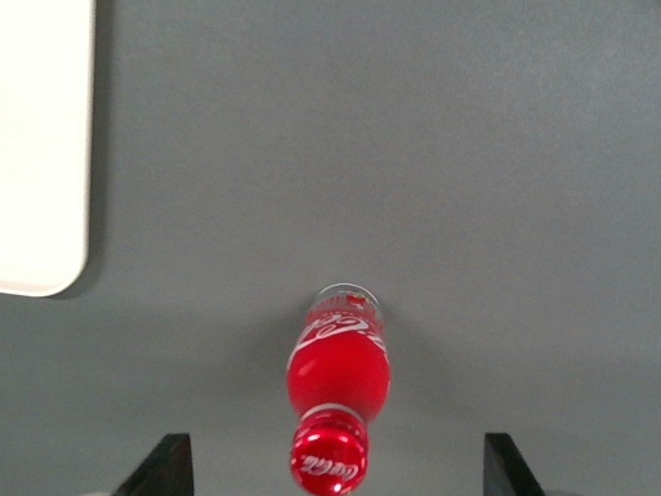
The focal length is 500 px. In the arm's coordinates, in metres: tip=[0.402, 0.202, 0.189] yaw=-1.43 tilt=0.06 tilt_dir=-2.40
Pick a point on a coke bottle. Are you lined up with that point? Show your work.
Coke bottle: at (336, 398)
Spot straight below the gripper: (338, 364)
Offset right in the picture ≈ 0.000 m
Offset up in the picture ≈ -0.010 m
Picture right, in the arm's axes = (cos(yaw), sin(yaw)) = (cos(-1.43), sin(-1.43)) = (0.140, -0.990)
Picture up, in the arm's axes = (-sin(yaw), cos(yaw)) = (0.990, 0.140)
Move = offset right · picture right + offset up · picture up = 0.000 · (0.140, -0.990) + (-0.010) · (0.990, 0.140) = (-0.010, -0.001) m
Target = tip + move = (0.402, 0.202) + (-0.010, -0.001) = (0.392, 0.201) m
Distance to move = √((-0.010)² + (-0.001)²) = 0.010 m
Lined up (within 0.02 m)? 0.010 < 0.02, so yes
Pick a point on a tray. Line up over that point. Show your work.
Tray: at (10, 130)
Spot straight below the gripper: (338, 364)
Offset right in the picture ≈ -0.214 m
Offset up in the picture ≈ 0.120 m
Picture right, in the arm's axes = (cos(yaw), sin(yaw)) = (cos(-1.43), sin(-1.43)) = (0.140, -0.990)
Picture up, in the arm's axes = (-sin(yaw), cos(yaw)) = (0.990, 0.140)
Move = offset right · picture right + offset up · picture up = -0.214 · (0.140, -0.990) + 0.120 · (0.990, 0.140) = (0.089, 0.229) m
Target = tip + move = (0.402, 0.202) + (0.089, 0.229) = (0.491, 0.431) m
Distance to move = √(0.089² + 0.229²) = 0.246 m
Lined up to begin with (within 0.02 m)? 0.246 ≥ 0.02, so no
